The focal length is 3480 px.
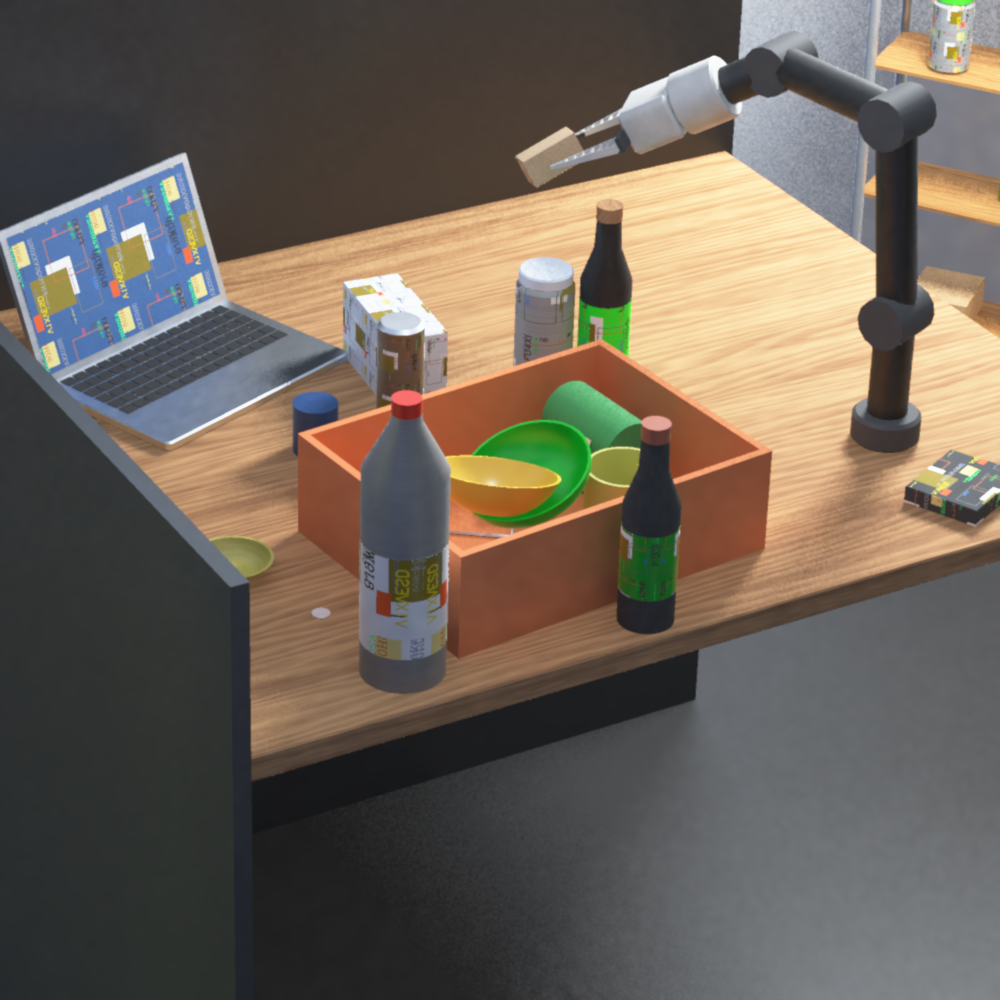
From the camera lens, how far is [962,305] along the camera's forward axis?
5.554m

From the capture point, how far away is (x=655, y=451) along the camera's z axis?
347.6cm

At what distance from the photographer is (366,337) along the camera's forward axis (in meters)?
3.988

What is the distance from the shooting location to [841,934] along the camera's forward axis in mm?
4576

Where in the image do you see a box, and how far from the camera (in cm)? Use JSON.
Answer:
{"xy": [548, 156], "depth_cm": 407.2}

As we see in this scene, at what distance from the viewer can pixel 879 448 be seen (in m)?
3.904

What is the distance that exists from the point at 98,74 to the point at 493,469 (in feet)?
2.545

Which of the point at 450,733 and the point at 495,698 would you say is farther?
the point at 450,733

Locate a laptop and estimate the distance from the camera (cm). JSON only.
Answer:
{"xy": [148, 312], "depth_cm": 407.7}

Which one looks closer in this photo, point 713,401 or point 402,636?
point 402,636

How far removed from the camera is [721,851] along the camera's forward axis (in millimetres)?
4728

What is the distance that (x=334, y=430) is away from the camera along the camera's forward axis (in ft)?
12.076

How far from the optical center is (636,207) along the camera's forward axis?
444.8 cm

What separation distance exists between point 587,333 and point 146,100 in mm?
609

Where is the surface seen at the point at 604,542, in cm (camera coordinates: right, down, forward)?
(10.7, 4.4, 357.0)

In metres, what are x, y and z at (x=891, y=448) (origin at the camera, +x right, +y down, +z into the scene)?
(0.439, -0.058, 3.903)

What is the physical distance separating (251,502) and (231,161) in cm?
60.8

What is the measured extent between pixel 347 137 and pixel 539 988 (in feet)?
3.651

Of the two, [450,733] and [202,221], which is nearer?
[202,221]
